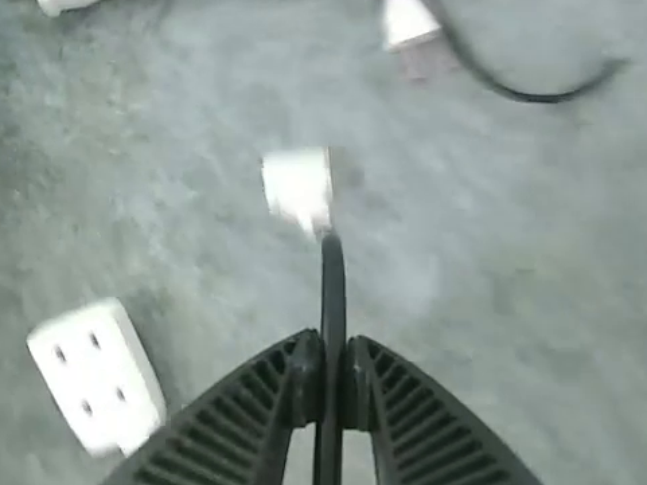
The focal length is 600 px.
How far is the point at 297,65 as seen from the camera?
0.247m

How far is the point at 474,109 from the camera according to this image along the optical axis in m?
0.250

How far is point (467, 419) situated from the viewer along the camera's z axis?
97 mm

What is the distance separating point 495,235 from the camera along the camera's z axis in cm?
24.9

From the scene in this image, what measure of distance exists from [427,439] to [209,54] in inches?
7.62

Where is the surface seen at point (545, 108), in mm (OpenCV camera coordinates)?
(94, -57, 252)

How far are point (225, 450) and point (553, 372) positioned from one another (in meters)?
0.193

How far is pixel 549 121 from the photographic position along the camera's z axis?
0.251 m

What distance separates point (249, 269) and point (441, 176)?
8.7 cm

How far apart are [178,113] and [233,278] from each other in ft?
0.222

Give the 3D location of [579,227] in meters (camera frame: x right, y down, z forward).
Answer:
(0.109, -0.006, 0.251)

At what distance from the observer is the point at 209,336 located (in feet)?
0.794

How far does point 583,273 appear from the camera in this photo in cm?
25.0

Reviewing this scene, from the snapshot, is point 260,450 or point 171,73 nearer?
point 260,450

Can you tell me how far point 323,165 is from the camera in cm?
24.6

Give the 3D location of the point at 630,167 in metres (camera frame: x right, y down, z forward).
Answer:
(0.132, -0.033, 0.253)

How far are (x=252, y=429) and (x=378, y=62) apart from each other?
0.185m

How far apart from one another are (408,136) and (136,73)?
0.356 feet

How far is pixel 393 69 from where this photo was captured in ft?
0.816

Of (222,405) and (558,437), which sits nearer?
(222,405)

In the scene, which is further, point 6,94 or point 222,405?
point 6,94
